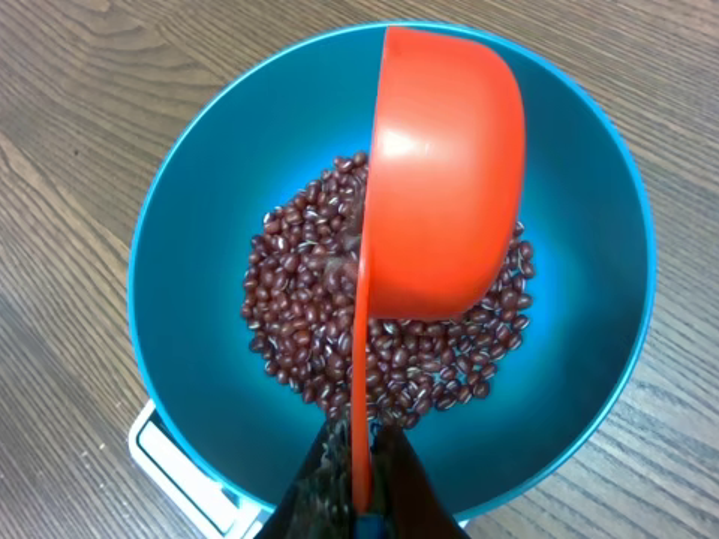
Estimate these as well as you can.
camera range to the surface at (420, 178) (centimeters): 9
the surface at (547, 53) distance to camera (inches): 11
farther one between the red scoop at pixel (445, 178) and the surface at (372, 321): surface at (372, 321)
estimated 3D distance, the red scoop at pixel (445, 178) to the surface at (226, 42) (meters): 0.29
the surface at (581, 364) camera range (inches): 6
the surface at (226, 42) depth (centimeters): 32
